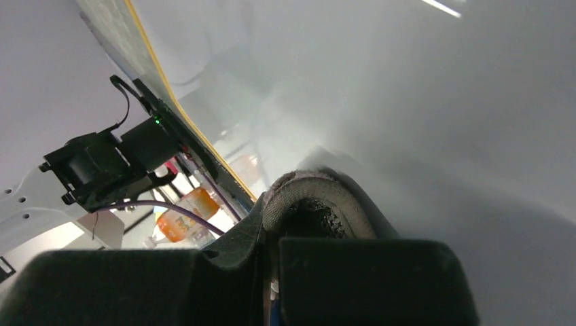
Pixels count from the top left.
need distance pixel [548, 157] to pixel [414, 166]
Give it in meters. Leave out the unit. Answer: 0.025
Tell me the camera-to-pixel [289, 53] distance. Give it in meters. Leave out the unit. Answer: 0.074
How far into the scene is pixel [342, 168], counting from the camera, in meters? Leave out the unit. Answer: 0.091
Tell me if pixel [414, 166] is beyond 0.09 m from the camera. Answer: No
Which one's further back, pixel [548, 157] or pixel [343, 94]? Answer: pixel [343, 94]
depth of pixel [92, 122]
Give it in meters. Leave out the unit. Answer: 0.636
